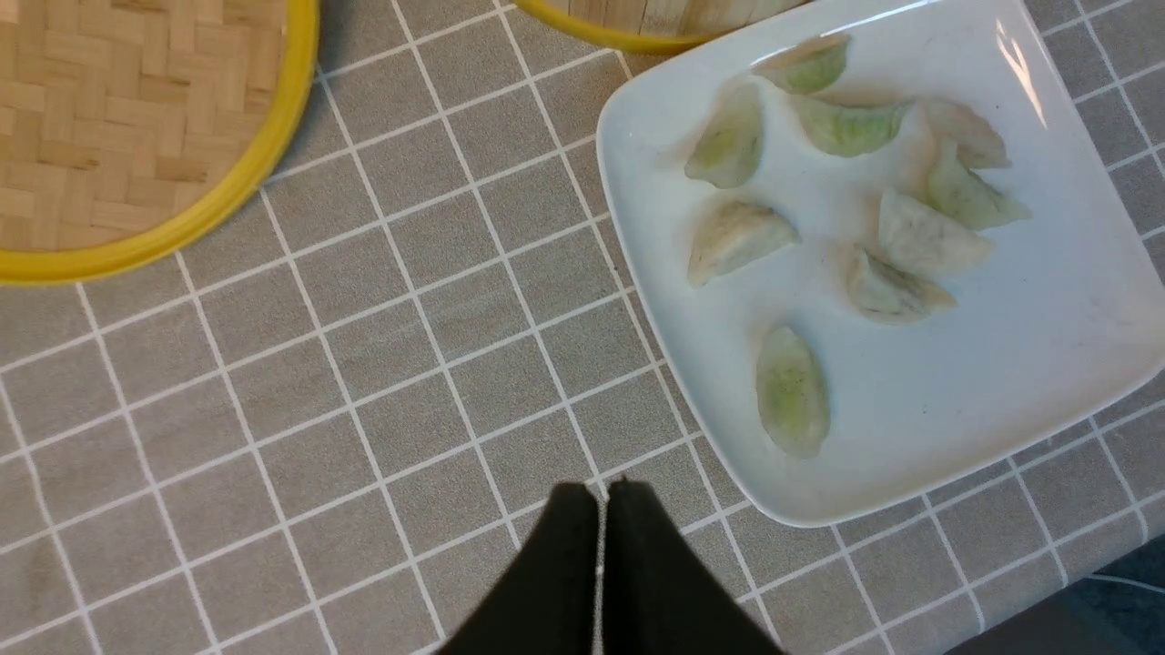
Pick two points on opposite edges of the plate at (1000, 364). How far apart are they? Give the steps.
Actual span ≈ 23.8 cm
Edges: (660, 342), (1090, 139)
Span in the image = sqrt((1090 - 660)^2 + (342 - 139)^2) = 476 px
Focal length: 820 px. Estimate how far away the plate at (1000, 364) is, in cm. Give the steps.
Distance = focal length * actual span / span in the image = 820 * 23.8 / 476 = 41.0 cm
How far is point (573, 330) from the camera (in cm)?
39.8
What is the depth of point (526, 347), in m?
0.40
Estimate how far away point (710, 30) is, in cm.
40.4
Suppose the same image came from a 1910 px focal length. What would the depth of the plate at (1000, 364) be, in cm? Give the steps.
Distance = focal length * actual span / span in the image = 1910 * 23.8 / 476 = 95.5 cm
